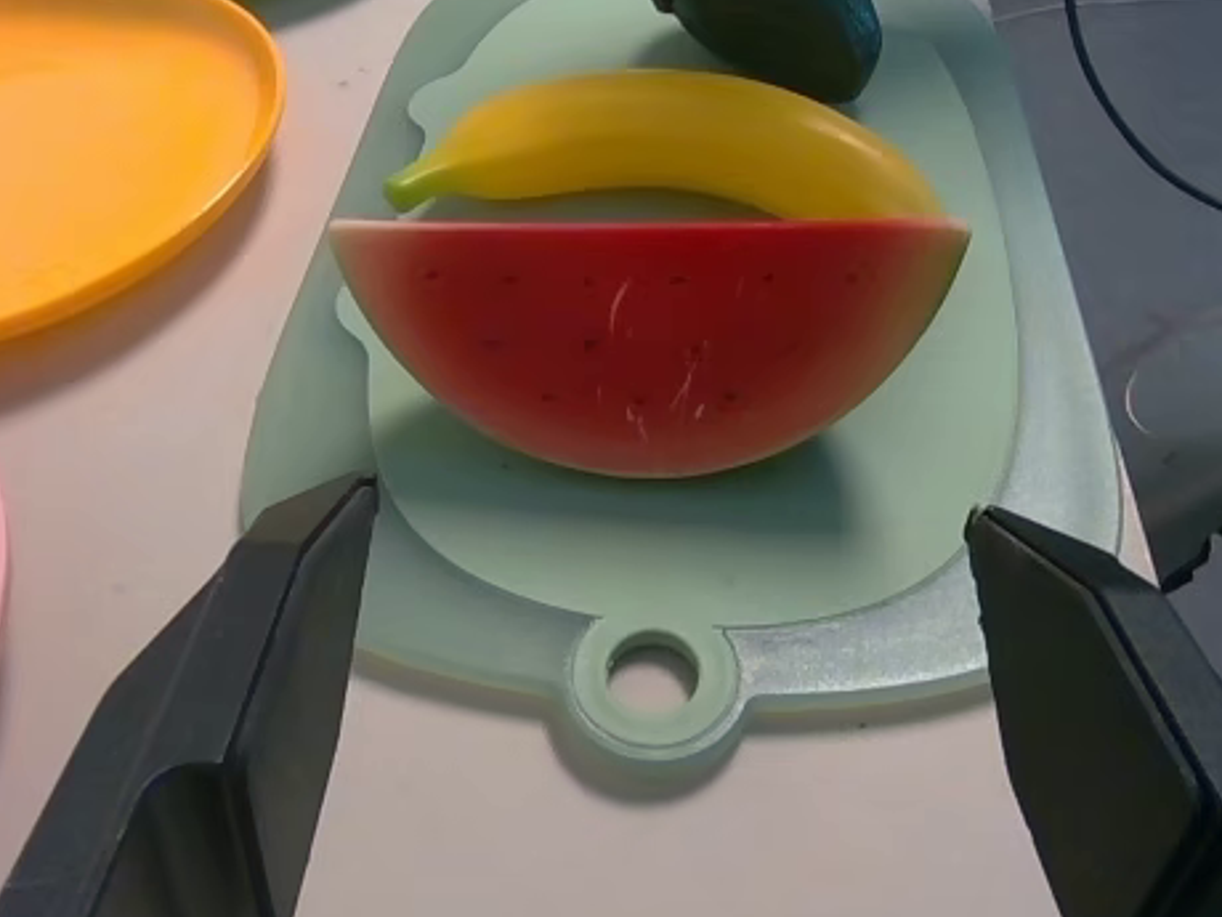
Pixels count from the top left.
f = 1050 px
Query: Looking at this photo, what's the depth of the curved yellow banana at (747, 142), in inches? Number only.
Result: 12.1
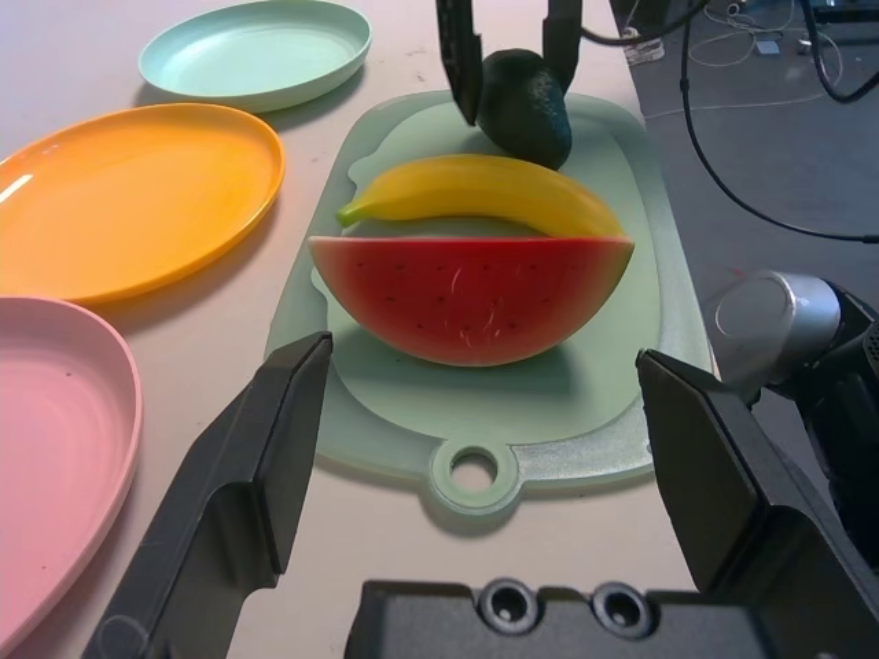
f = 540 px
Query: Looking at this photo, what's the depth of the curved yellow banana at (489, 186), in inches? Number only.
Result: 12.5
